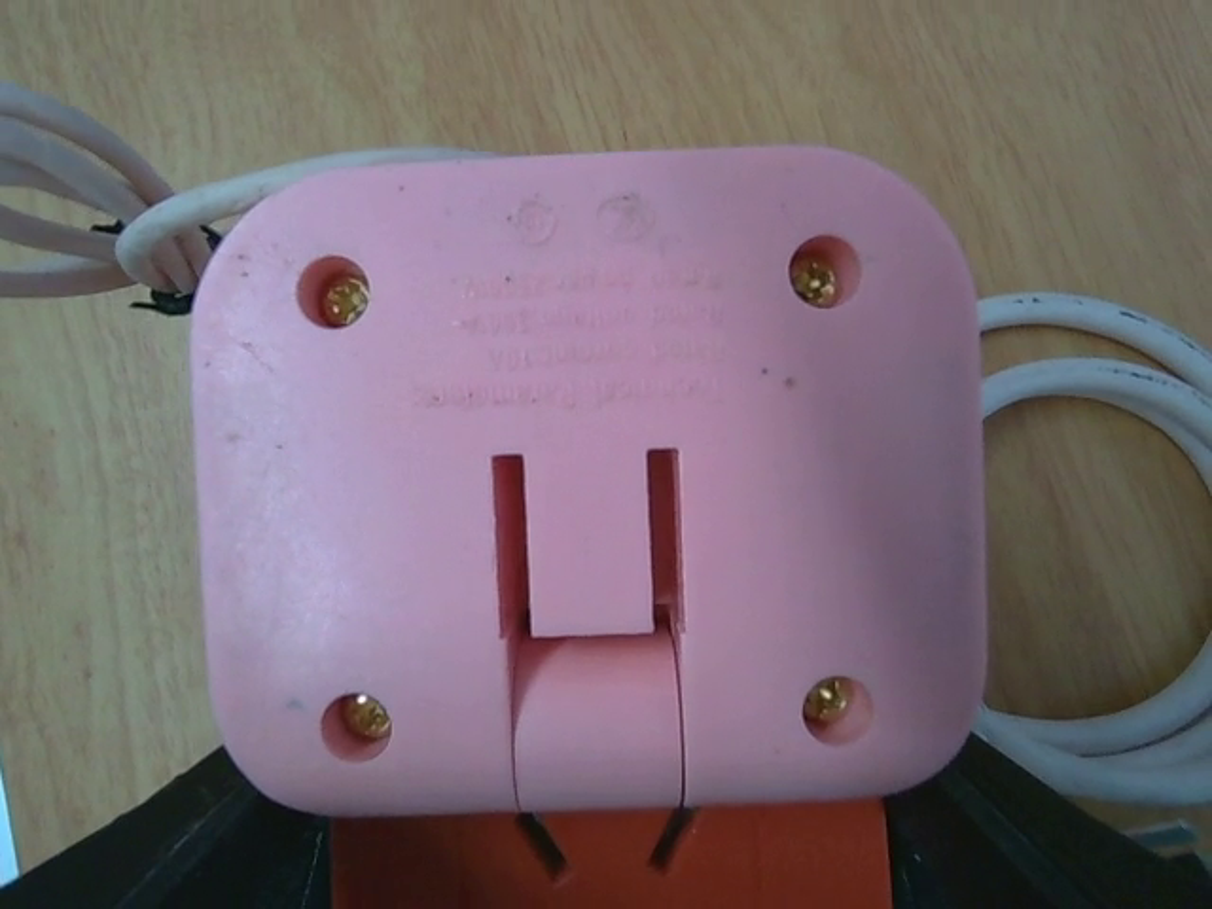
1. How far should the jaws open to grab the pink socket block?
6.5cm.
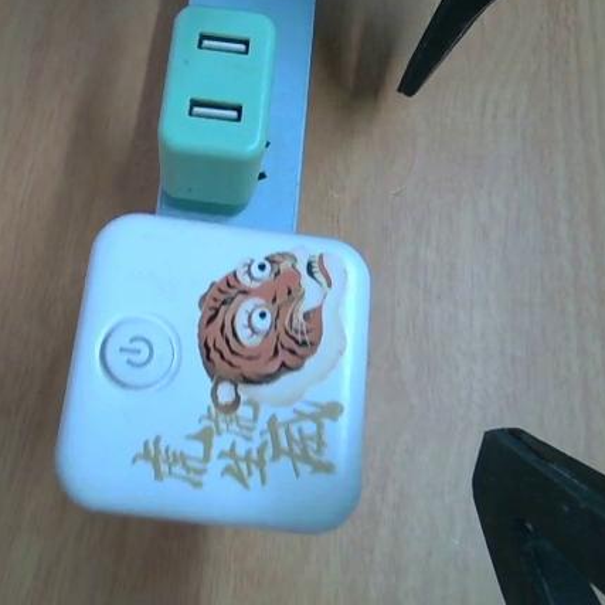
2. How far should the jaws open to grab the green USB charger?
2.5cm.
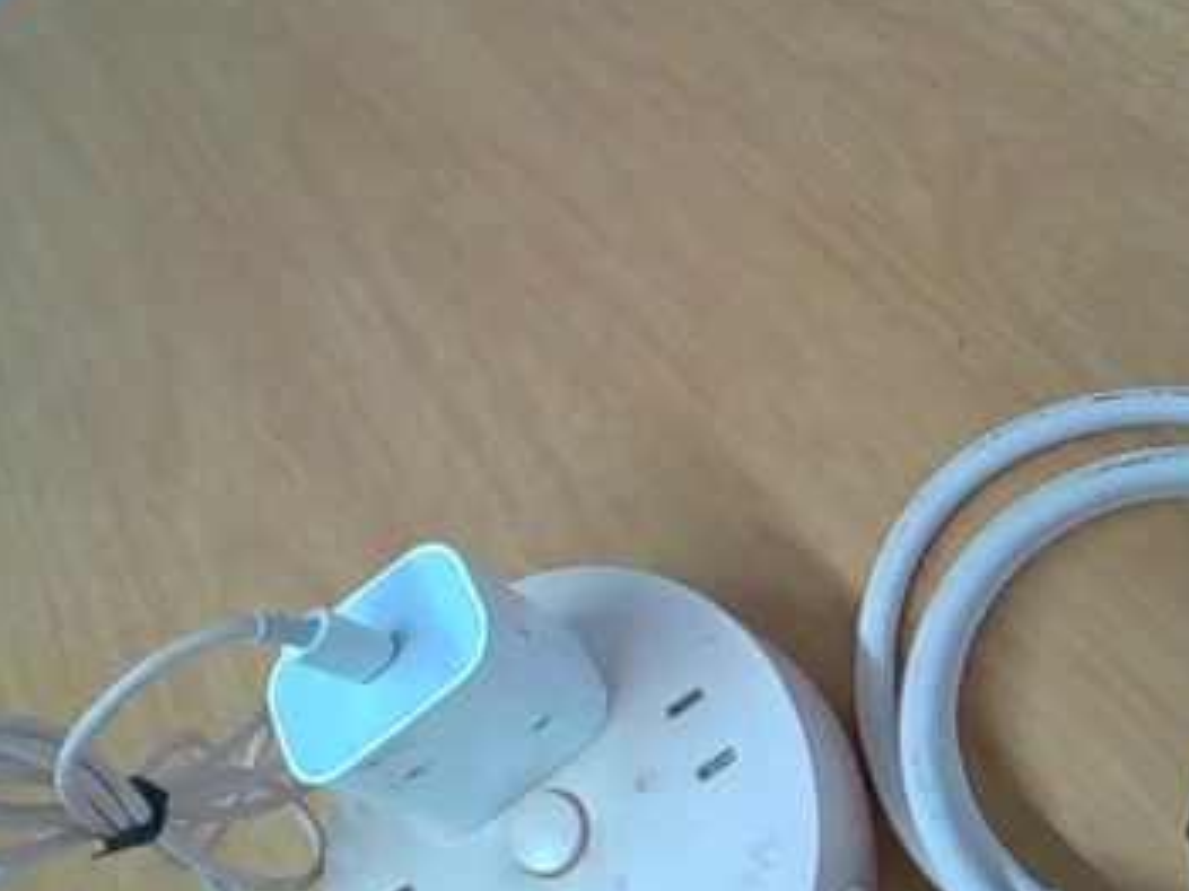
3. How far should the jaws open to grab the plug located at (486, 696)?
4.5cm.
